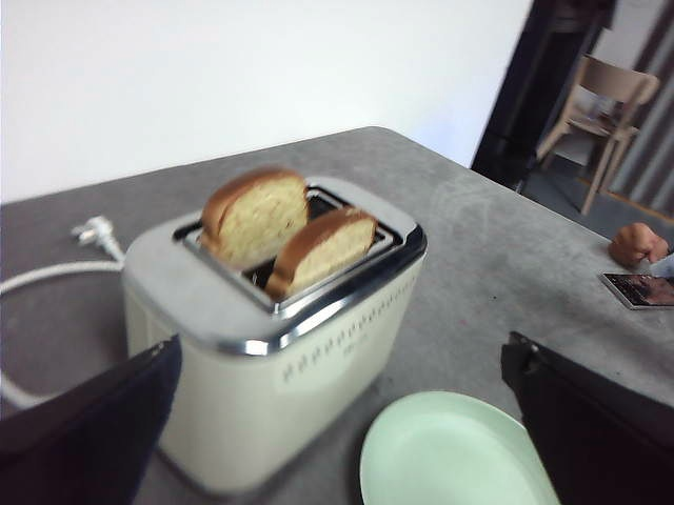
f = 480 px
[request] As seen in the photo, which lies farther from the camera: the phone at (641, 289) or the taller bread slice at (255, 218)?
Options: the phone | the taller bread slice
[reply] the phone
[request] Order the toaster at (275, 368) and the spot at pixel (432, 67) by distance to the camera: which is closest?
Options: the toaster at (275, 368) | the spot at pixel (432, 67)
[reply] the toaster at (275, 368)
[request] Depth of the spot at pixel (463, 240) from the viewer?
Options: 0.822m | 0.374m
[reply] 0.822m
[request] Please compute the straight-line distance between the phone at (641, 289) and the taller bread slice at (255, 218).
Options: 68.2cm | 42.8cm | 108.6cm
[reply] 68.2cm
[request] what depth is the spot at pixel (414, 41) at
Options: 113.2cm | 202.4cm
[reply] 113.2cm
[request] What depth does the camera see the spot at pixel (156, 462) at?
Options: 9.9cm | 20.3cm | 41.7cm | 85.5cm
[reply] 41.7cm
